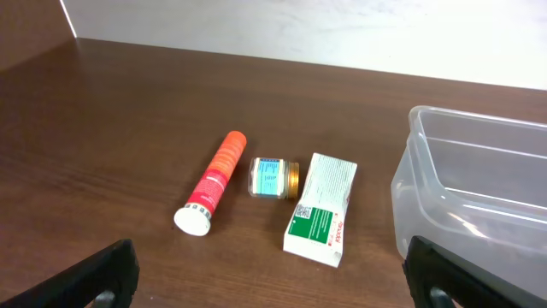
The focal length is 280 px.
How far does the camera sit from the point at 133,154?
13.79 inches

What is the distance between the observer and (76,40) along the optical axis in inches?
24.48

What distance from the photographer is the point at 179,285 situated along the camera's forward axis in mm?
232

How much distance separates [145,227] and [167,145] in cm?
12.8

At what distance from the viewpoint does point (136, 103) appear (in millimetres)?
441

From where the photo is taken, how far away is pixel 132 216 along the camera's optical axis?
280 millimetres

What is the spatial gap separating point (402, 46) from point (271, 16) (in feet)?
0.872

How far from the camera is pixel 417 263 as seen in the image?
0.290ft

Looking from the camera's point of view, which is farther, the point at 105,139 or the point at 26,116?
the point at 26,116

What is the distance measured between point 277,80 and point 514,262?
16.74 inches

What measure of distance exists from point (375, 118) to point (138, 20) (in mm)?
528

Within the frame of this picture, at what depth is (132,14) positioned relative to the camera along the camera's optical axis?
584mm

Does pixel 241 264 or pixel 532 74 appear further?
pixel 532 74

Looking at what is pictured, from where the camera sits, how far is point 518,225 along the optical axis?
0.183 m

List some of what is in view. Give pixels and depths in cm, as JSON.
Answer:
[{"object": "orange tube", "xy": [214, 179], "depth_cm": 28.6}, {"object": "green-and-white box", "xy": [322, 210], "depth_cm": 25.9}, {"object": "small jar", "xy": [273, 178], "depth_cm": 28.3}, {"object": "pale wall", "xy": [343, 25], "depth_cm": 53.4}]

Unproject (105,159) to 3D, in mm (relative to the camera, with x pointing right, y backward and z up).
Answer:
(-208, -339, -6)

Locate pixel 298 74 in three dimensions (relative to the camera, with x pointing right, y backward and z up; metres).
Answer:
(0.048, -0.549, 0.157)

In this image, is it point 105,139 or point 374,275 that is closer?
point 374,275
